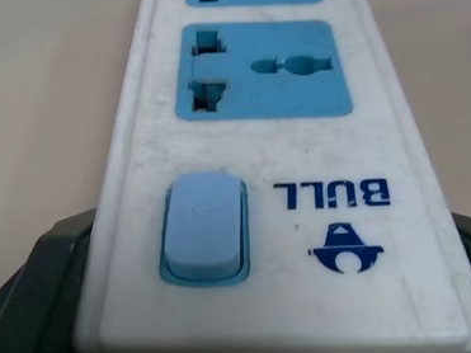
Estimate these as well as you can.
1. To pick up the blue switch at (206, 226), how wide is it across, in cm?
1.1
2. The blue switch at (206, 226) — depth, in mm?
71
